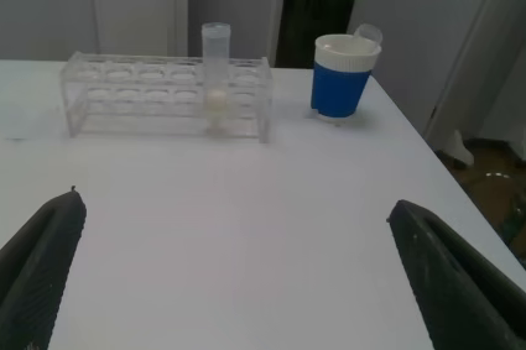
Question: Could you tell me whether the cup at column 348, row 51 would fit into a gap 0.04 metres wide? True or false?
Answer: False.

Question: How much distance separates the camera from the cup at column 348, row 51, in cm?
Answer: 50.3 centimetres.

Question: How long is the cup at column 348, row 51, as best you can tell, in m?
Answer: 0.103 metres.

